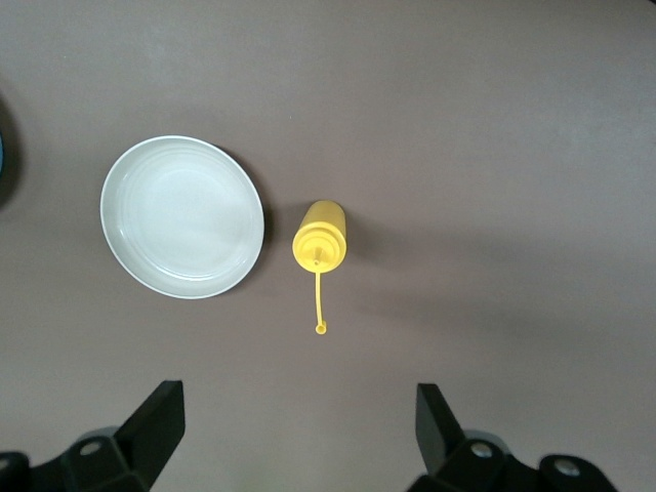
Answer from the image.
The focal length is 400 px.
- Could you work out how far sideways the hand must move to line up with the yellow squeeze bottle (mm)? Leave out the unit. Count right as positive.
= 3
- If the end effector travels 100 millimeters straight along where it's pointed, does it stop short of the yellow squeeze bottle? True or false?
= True.
- How much should the hand move up or down, in its own frame, to line up with the yellow squeeze bottle (mm)? Leave out the unit. Positive means up.
= 46
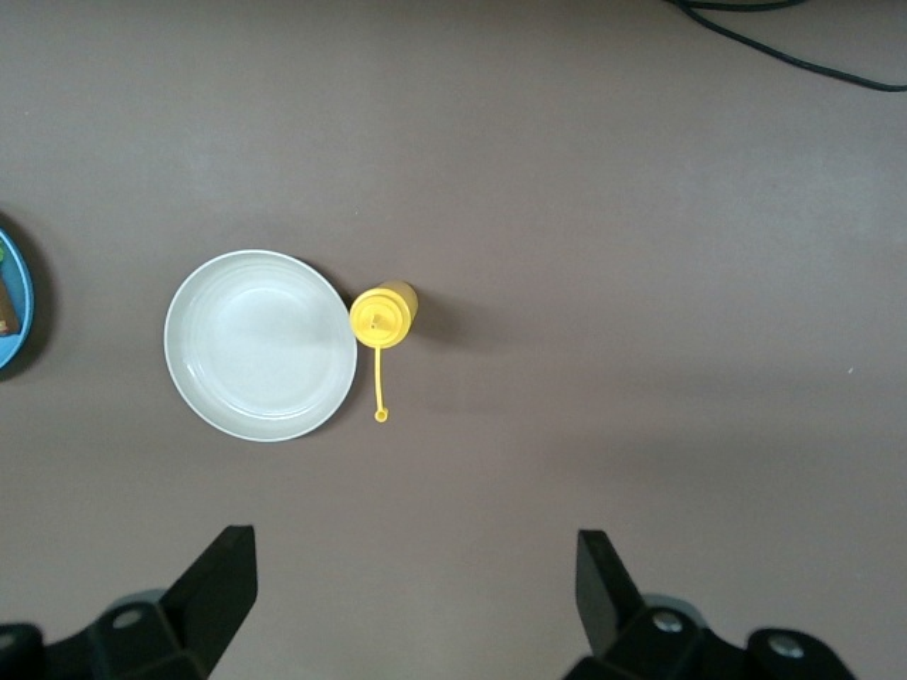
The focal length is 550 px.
- Could you work out how far sideways the hand must move to line up with the yellow squeeze bottle (mm)? Leave out the unit. Positive means right.
= -43
- If the end effector travels 360 millimeters straight along where it's pointed, does it stop short of the yellow squeeze bottle? True or false?
= False.
- How much should the hand move up or down, in its own frame, to line up with the yellow squeeze bottle (mm)? Leave out the unit. Positive means up.
= 53
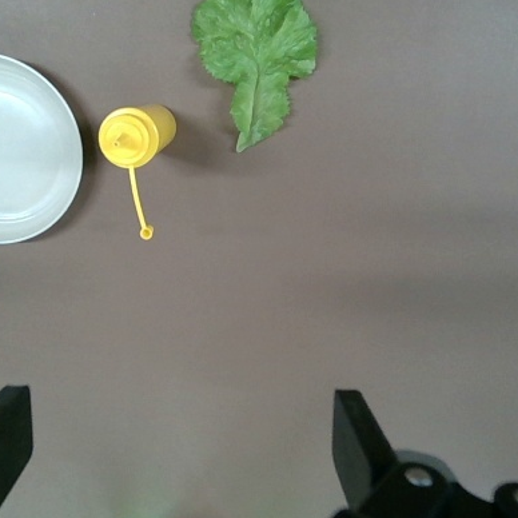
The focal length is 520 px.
- Could you work out how far sideways the hand must move to line up with the yellow squeeze bottle (mm)? Leave out the unit. Count right as positive.
= -52
- If the end effector travels 200 millimeters straight along where it's pointed, does it stop short of the green lettuce leaf? True or false?
= True.
- How much should the hand move up or down, in its own frame, to line up with the yellow squeeze bottle (mm)? Leave out the unit. Count up as positive.
= 95
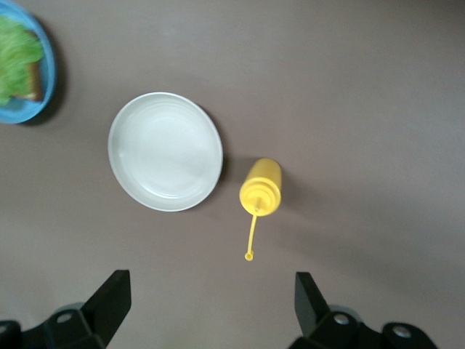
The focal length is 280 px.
- Could you work out how far sideways the hand must move to line up with the yellow squeeze bottle (mm)? Leave out the unit. Count right as positive.
= 41
- If the end effector travels 200 millimeters straight along where it's pointed, does it stop short of the yellow squeeze bottle? True or false?
= False.
- How much should the hand move up or down, in its own frame, to line up with the yellow squeeze bottle (mm)? Leave out the unit. Use signs: + is up.
= 27
